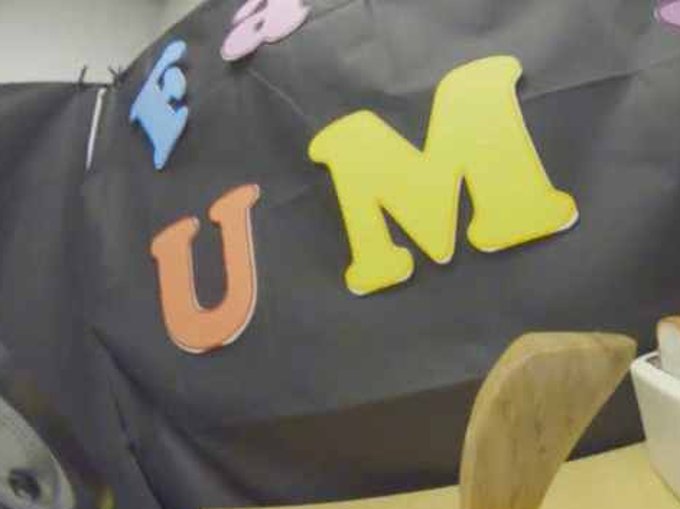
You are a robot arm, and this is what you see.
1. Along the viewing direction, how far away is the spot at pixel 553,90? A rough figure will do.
57 cm.
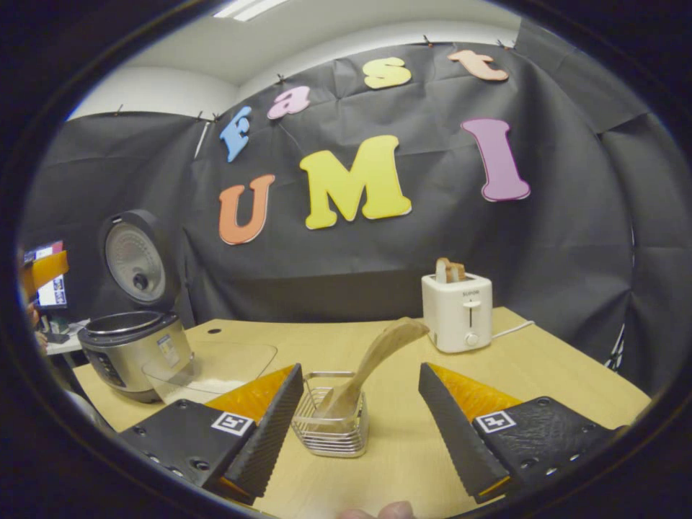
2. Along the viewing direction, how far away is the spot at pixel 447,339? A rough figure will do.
43 cm.
